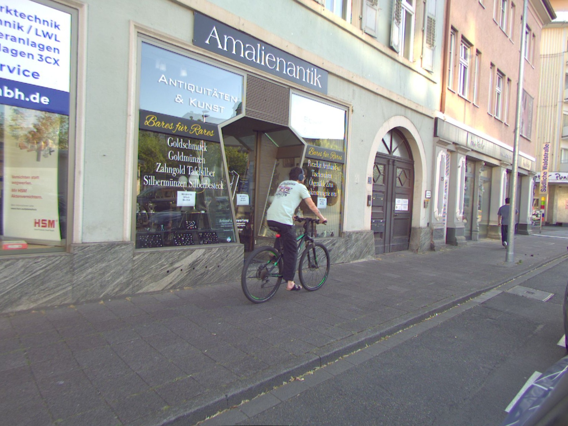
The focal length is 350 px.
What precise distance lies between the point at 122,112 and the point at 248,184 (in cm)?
304

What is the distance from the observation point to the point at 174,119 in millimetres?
4721

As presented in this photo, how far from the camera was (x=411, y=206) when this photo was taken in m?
10.4

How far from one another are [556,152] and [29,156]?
38948 millimetres

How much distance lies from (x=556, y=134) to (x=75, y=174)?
38780mm

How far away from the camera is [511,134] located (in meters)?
16.0

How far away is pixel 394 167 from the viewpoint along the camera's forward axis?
31.8ft

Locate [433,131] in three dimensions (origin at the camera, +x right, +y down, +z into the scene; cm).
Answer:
(435, -229, 1060)

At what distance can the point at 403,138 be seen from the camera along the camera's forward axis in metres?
9.96

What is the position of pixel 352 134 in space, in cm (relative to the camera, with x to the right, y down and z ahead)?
(149, -164, 779)

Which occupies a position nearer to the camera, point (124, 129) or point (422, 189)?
point (124, 129)

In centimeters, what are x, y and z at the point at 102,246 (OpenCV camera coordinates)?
(-220, 40, 413)

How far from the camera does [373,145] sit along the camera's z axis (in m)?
8.43

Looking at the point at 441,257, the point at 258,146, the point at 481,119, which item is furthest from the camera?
the point at 481,119

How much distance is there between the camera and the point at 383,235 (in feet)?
31.1

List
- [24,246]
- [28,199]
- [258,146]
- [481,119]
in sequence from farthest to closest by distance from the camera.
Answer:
[481,119]
[258,146]
[28,199]
[24,246]

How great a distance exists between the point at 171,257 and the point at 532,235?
18.6 m

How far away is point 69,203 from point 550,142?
3283cm

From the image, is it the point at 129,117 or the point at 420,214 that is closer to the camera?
the point at 129,117

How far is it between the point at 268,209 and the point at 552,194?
36817 mm

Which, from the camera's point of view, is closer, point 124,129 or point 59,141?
point 59,141

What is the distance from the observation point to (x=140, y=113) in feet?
14.7

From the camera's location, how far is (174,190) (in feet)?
20.2
